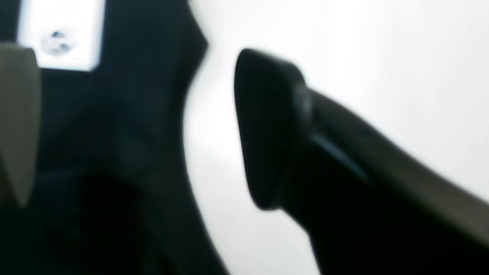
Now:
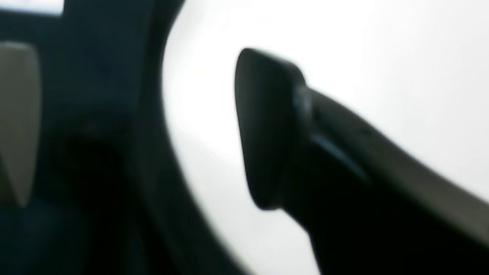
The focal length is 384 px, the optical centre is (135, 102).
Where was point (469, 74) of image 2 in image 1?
[477, 133]
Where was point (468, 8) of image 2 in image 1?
[473, 68]
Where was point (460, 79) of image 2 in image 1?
[469, 138]
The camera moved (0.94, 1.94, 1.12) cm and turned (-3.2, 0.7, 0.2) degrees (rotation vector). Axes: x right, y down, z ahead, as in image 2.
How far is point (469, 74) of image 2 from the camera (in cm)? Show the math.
In image 1: (477, 133)
Lens distortion: small
Without the rotation = (477, 133) rotated by (3.2, -0.7, -0.2) degrees = (468, 110)
Parallax in y = 110 − 74 = 36 px
Pixels from centre = 110 − 102 = 8 px
Depth = (focal length × move down − pixels from centre × move ahead) ÷ parallax = (384 × 1.94 − 8 × 1.12) ÷ 36 = (744.96 − 8.96) ÷ 36 = 736 ÷ 36 = 20.4 cm
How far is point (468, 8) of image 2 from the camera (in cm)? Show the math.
In image 1: (473, 68)
Lens distortion: small
Without the rotation = (473, 68) rotated by (3.2, -0.7, -0.2) degrees = (467, 46)
Parallax in y = 46 − 8 = 38 px
Pixels from centre = 46 − 102 = -56 px
Depth = (focal length × move down − pixels from centre × move ahead) ÷ parallax = (384 × 1.94 − (-56) × 1.12) ÷ 38 = (744.96 − (-62.72)) ÷ 38 = 807.68 ÷ 38 = 21.3 cm
